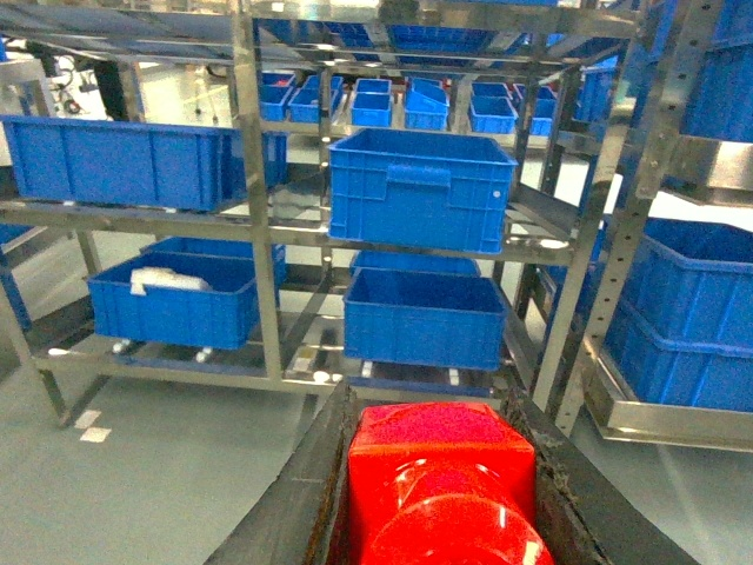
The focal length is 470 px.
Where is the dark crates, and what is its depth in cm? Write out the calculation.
Pixel: (418, 190)
Endpoints: (330, 181), (507, 198)
Size in pixels = sqrt((507 - 330)**2 + (198 - 181)**2) = 178 px
True size ~ 30.4 cm
Distance = focal length * true size / size in pixels = 470 * 30.4 / 178 = 80.3 cm
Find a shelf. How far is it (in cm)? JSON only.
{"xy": [253, 225], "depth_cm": 94.8}
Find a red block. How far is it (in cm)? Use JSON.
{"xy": [438, 472], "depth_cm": 7.3}
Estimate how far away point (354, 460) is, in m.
0.073
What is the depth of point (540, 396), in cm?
111.2
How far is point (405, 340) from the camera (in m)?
1.229
